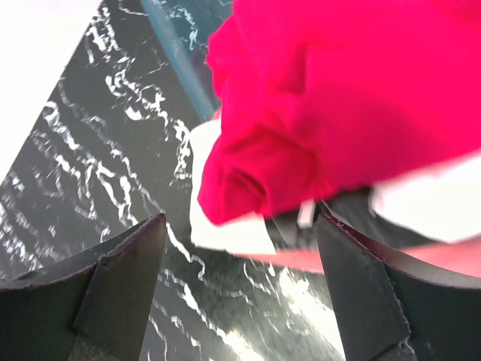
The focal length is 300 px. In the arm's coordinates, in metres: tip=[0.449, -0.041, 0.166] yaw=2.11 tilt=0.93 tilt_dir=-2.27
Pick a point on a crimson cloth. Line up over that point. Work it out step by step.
Crimson cloth: at (344, 94)
Where the gripper would land: (258, 216)
Gap right in the image ≈ 0.050 m
Gap up in the image ≈ 0.062 m
Image right, in the arm's axes = (cos(yaw), sin(yaw)) = (cos(2.11), sin(2.11)) = (-0.513, 0.858)
Image up, in the arm's axes = (-sin(yaw), cos(yaw)) = (-0.858, -0.513)
Move = gap right × image right + gap up × image up = 0.050 × (-0.513, 0.858) + 0.062 × (-0.858, -0.513) = (-0.079, 0.011) m
Goal = tip + move = (0.449, -0.041) + (-0.079, 0.011) = (0.370, -0.030) m
Distance to move = √((-0.079)² + 0.011²) = 0.080 m
Lined up before moving (within 0.02 m)? 0.080 ≥ 0.02, so no
